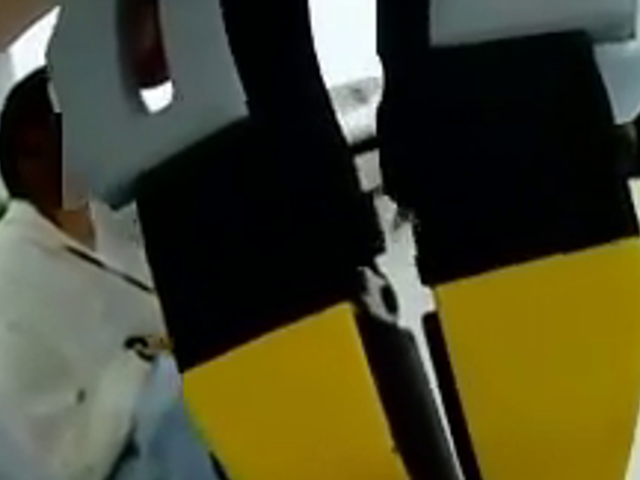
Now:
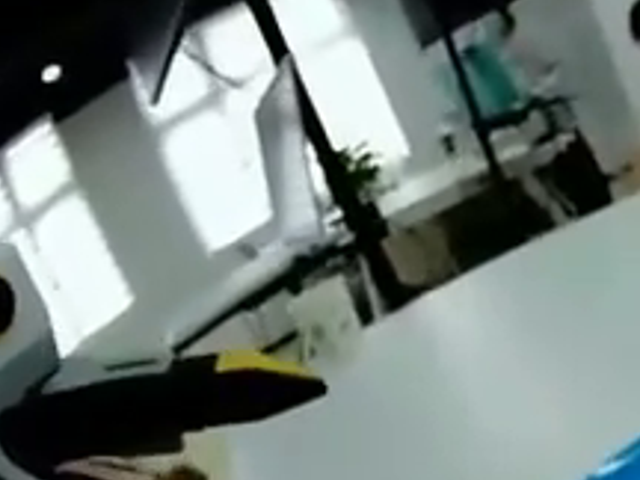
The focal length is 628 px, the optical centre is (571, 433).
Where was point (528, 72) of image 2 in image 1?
out of view
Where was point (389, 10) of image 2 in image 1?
out of view
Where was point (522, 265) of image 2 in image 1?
out of view
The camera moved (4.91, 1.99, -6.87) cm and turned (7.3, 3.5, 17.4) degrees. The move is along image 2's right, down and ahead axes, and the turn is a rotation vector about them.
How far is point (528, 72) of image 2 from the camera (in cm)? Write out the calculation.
Match in image 1: out of view, so can't triangulate
Depth: about 171.0 cm
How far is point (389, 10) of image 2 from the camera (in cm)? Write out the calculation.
Match in image 1: out of view, so can't triangulate
Depth: about 347.4 cm
